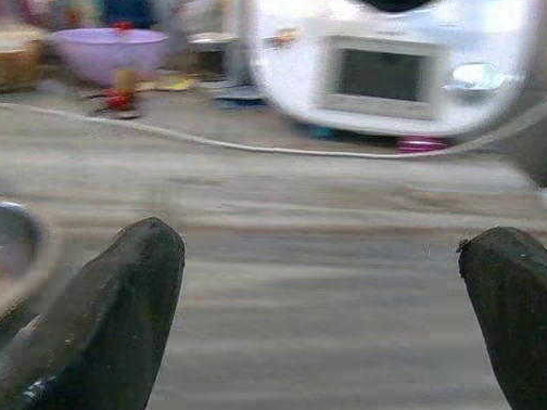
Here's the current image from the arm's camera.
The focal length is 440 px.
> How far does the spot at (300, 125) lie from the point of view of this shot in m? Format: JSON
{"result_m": 0.507}
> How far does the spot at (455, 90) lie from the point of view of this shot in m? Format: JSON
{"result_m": 0.435}
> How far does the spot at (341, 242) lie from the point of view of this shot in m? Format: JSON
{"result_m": 0.280}
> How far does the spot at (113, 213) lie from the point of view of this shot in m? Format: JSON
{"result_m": 0.300}
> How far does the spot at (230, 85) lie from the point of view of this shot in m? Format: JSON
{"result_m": 0.644}
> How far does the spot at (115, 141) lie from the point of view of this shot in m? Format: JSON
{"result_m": 0.426}
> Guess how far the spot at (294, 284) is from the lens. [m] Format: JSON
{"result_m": 0.238}
